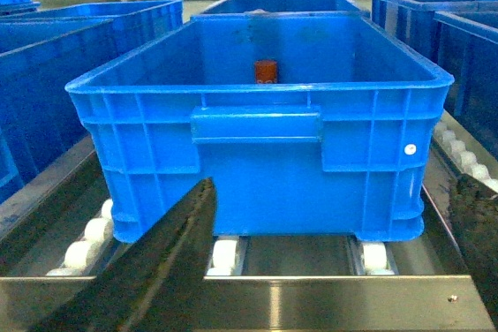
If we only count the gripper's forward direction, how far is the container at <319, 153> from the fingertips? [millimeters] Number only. 167
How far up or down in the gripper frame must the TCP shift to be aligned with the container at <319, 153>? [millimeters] 91 down
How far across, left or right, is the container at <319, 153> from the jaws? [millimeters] 14 right
